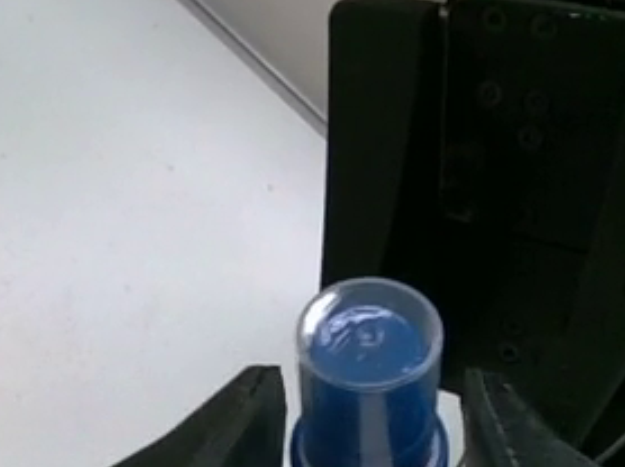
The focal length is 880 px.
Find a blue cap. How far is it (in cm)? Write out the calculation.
Position in the image: (367, 445)
Endpoints: (297, 425), (437, 425)
Span in the image = 437 - 297 = 140 px
Physical span ≈ 1.7 cm
Depth = focal length · physical span / span in the image = 880 · 1.7 / 140 = 10.7 cm
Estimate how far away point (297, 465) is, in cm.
11.6
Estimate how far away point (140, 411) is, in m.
0.52
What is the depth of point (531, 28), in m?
0.17
